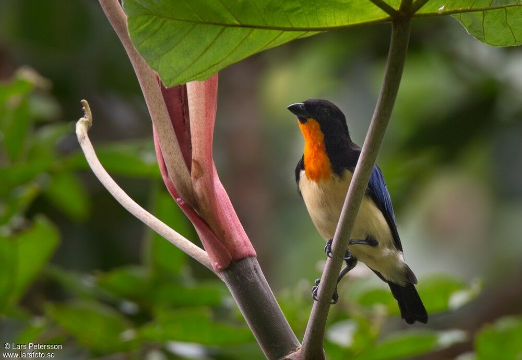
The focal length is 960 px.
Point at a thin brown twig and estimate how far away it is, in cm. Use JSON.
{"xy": [128, 200], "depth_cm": 43.8}
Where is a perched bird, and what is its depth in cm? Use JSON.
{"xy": [331, 196], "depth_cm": 57.0}
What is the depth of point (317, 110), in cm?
56.0
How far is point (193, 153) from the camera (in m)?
0.411
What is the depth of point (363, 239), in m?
0.586
